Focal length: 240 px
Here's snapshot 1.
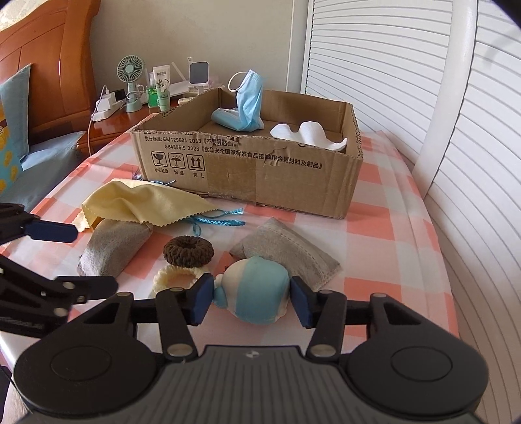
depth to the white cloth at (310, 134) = 0.339 metres.
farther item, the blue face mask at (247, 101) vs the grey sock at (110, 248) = The blue face mask.
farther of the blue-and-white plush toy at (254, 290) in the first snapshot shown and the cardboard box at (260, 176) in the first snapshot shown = The cardboard box.
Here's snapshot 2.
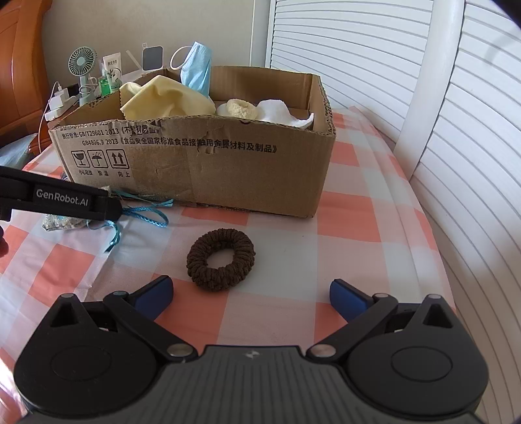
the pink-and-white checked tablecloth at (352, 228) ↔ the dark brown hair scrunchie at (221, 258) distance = 0.109 metres.
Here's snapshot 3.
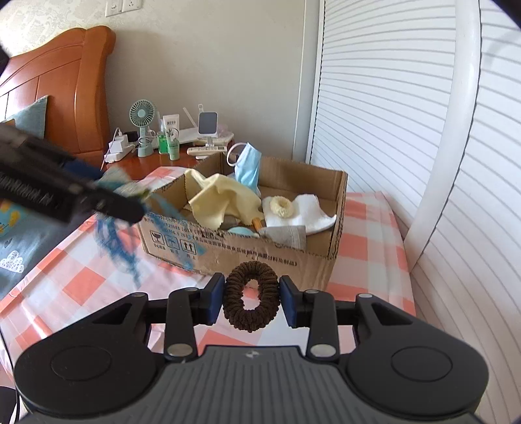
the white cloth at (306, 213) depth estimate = 0.372 metres.
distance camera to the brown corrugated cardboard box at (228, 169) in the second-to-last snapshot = 0.169 metres.
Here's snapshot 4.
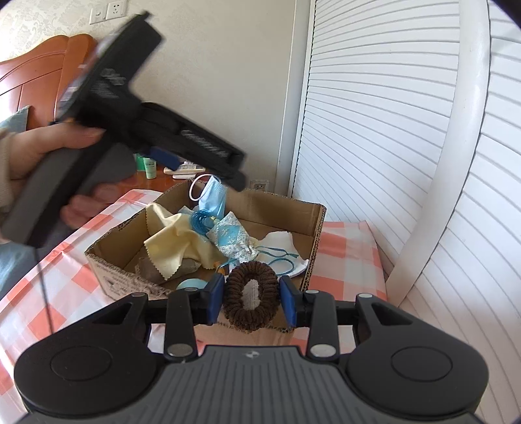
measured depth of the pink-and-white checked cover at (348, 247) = 0.404 metres.
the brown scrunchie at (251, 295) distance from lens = 0.138 metres.
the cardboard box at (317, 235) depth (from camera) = 0.310 metres.
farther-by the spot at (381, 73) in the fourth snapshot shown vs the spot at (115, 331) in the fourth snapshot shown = 0.311 metres.
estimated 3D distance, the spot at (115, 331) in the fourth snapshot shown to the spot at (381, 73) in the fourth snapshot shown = 0.549 metres.
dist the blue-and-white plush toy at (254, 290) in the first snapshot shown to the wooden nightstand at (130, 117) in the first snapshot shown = 0.785 metres.
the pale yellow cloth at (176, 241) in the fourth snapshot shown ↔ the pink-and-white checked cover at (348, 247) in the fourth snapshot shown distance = 0.287 metres.
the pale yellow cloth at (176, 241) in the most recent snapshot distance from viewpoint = 0.302 metres.
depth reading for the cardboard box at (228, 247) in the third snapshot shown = 0.259 metres.
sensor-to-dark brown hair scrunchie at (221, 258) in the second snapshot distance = 0.167 metres.
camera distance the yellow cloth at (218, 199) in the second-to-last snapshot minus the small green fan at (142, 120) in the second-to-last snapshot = -0.423 metres.
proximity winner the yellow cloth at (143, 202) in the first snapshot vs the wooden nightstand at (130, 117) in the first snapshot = The yellow cloth.
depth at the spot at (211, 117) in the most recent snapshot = 0.916 metres.
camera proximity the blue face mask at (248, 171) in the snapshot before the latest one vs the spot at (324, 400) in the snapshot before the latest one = The spot at (324, 400) in the snapshot before the latest one.
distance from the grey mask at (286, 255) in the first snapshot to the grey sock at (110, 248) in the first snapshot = 0.153 metres.
